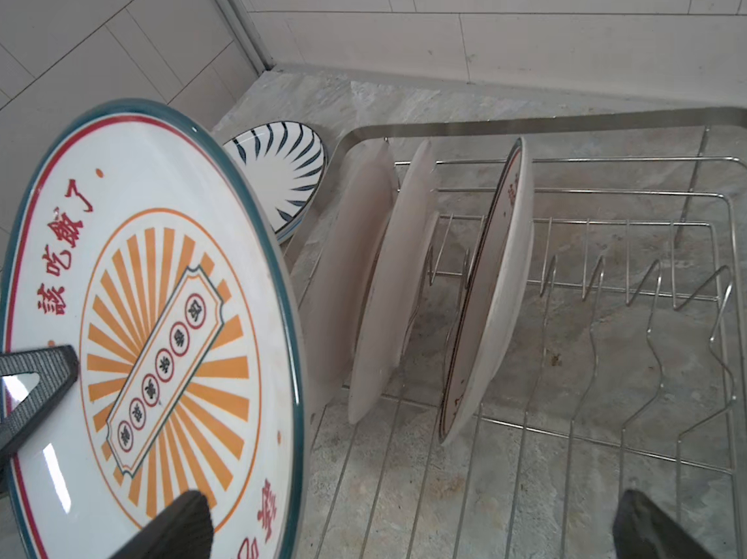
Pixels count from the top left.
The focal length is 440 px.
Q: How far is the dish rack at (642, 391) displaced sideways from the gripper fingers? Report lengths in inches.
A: Right 6.9 inches
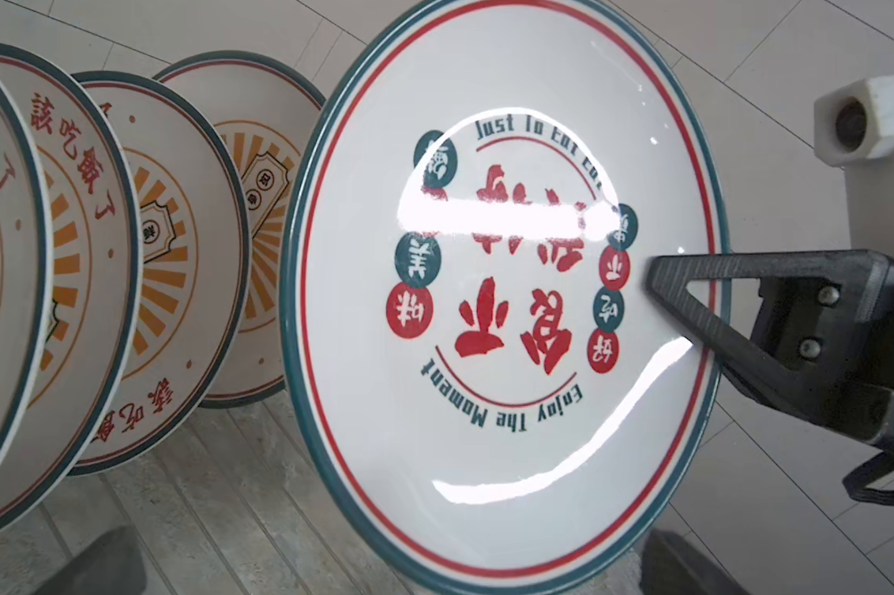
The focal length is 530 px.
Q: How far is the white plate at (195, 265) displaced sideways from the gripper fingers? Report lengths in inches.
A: Left 3.5 inches
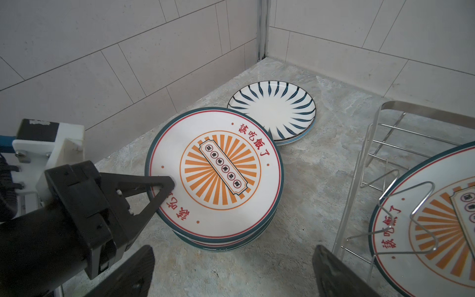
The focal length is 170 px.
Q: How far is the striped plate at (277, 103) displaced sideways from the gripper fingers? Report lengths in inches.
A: Right 5.0 inches
